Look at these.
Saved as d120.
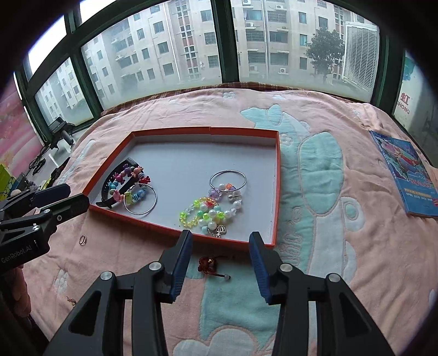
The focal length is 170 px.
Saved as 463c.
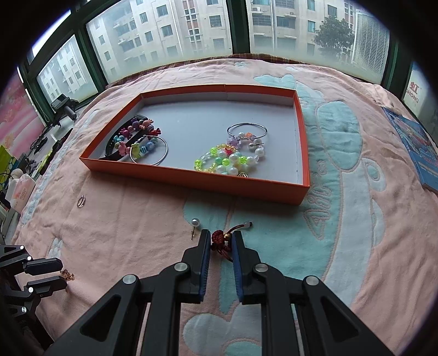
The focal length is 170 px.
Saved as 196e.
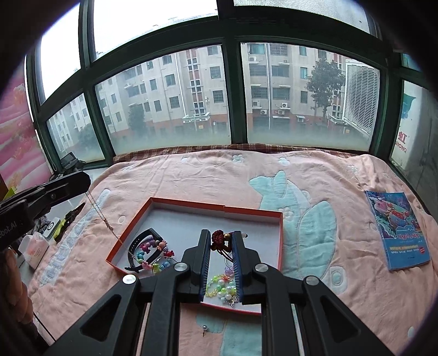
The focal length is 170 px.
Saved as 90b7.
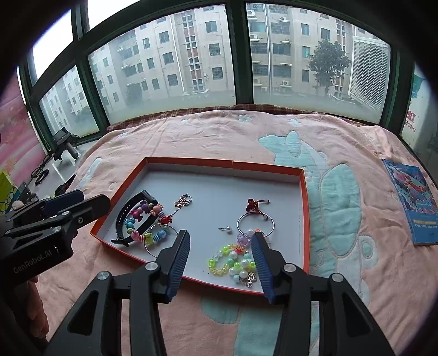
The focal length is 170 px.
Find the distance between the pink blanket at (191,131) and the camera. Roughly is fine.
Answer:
about 0.43 m
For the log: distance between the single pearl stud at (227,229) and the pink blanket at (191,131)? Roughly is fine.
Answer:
about 0.31 m
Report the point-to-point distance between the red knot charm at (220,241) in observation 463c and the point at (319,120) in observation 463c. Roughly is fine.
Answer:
about 0.23 m
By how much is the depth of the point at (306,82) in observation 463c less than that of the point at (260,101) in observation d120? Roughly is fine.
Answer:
0.10 m
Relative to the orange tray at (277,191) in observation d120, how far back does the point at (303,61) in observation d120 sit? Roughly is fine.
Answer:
about 0.20 m
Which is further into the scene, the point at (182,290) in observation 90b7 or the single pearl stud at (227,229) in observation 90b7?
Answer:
the single pearl stud at (227,229) in observation 90b7
